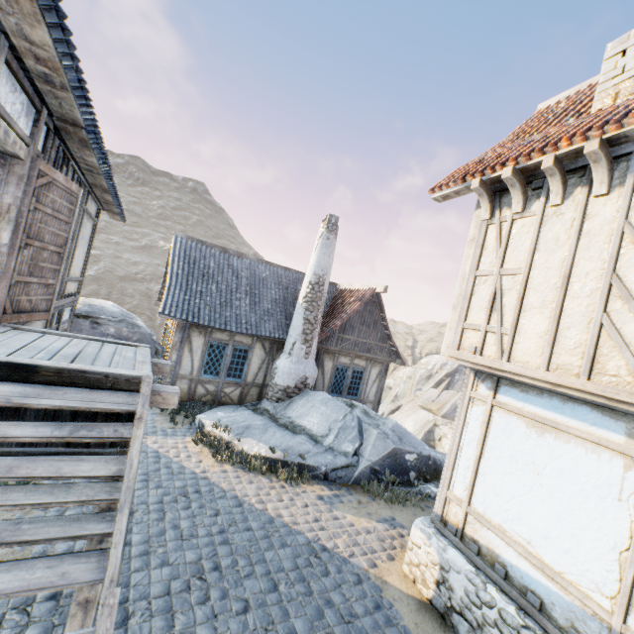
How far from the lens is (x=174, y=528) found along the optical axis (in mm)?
5484

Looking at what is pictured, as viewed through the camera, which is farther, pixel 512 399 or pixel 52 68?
pixel 512 399

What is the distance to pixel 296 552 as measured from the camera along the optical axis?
5617 millimetres

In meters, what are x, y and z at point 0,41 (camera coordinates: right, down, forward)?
(-2.82, -2.46, 2.83)

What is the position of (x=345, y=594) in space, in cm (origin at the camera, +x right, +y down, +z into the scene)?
(44, 436, 497)

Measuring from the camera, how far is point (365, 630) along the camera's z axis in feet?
14.6

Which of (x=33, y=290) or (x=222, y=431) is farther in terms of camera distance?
(x=222, y=431)

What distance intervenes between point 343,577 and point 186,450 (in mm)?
4894

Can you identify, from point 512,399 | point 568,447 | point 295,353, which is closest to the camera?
point 568,447

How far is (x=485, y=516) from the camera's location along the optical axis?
16.1 feet

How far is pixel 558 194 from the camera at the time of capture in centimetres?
435

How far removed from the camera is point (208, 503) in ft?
20.8

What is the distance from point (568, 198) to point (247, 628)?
23.3ft

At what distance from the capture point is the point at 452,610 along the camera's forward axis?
4.85 meters

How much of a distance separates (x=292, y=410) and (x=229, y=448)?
262 cm

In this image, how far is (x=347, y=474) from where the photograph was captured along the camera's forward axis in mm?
8594

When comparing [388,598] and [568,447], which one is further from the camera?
[388,598]

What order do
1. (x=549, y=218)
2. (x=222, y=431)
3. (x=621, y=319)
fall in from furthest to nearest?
(x=222, y=431), (x=549, y=218), (x=621, y=319)

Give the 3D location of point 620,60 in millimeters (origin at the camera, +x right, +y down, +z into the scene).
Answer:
(4456, -3758, 4652)

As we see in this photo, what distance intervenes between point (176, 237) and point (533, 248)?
11662 millimetres

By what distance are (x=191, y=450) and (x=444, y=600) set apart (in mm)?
6309

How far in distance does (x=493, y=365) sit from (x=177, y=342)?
31.6ft

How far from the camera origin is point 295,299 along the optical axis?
1388 cm
